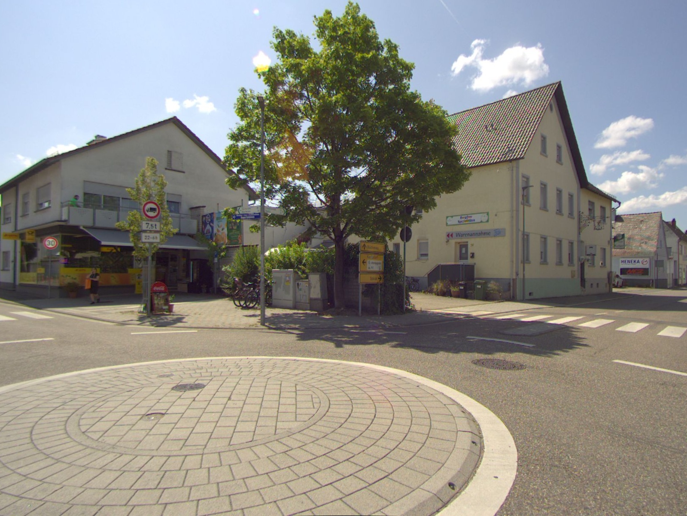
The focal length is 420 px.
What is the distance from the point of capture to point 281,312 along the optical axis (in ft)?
46.8

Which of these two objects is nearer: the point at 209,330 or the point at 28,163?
the point at 209,330

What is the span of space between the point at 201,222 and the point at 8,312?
12139 millimetres

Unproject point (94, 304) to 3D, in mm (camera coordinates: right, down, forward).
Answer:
(-10038, 1785, 17148)

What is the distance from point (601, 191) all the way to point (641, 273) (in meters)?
22.6

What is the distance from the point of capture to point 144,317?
13.3 m

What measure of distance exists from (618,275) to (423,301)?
4532cm

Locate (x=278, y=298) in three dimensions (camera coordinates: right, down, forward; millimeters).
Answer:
(-2644, 1617, 17405)

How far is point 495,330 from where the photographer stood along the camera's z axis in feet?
34.7

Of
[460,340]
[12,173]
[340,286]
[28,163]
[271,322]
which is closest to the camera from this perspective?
[460,340]

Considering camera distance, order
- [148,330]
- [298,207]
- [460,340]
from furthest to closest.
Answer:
[298,207] > [148,330] > [460,340]

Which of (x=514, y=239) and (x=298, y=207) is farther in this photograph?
(x=514, y=239)

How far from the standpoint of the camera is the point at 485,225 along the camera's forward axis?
25.7 metres

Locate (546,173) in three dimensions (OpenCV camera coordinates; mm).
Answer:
(13618, -5453, 28195)

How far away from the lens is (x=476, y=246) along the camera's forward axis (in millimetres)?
26011

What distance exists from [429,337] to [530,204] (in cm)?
2025

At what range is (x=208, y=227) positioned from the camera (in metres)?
24.8

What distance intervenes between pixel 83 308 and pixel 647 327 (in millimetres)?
18647

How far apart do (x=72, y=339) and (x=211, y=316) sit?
16.0 feet

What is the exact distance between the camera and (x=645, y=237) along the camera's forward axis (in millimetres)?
52624

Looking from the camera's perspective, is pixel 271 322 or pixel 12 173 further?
pixel 12 173

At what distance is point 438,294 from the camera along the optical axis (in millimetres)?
24602

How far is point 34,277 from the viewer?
79.7 ft
